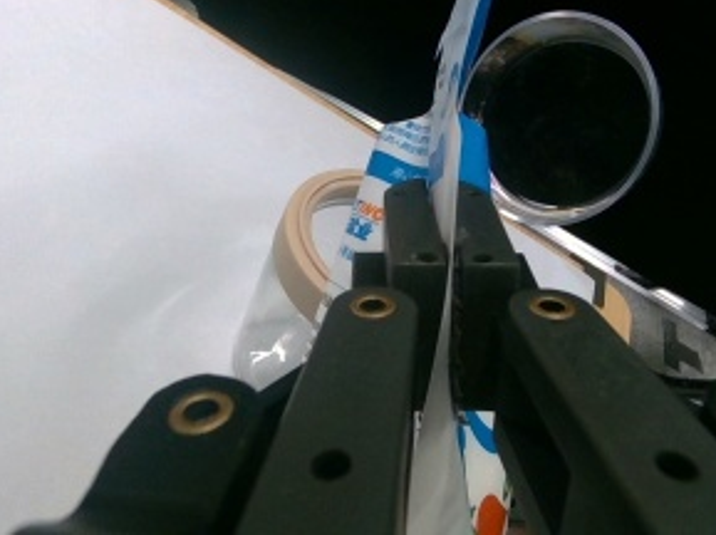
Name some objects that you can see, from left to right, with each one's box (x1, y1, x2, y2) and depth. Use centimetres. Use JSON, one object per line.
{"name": "masking tape roll", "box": [273, 168, 364, 320], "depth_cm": 17.7}
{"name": "clear plastic cup", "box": [461, 10, 661, 225], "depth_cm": 21.1}

